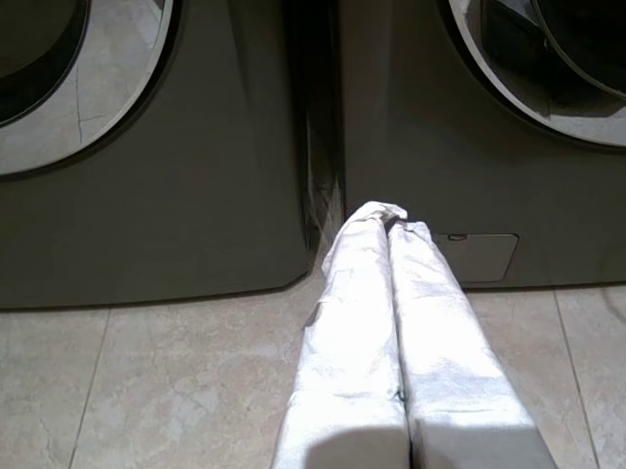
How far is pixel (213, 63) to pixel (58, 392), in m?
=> Approximately 0.524 m.
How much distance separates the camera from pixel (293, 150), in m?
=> Approximately 0.683 m.
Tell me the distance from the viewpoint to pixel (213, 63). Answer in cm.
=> Approximately 55.1 cm.
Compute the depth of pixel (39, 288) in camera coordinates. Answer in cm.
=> Approximately 81.2 cm.
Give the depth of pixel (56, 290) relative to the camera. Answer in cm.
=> Approximately 82.2 cm.
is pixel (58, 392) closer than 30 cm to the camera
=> No.
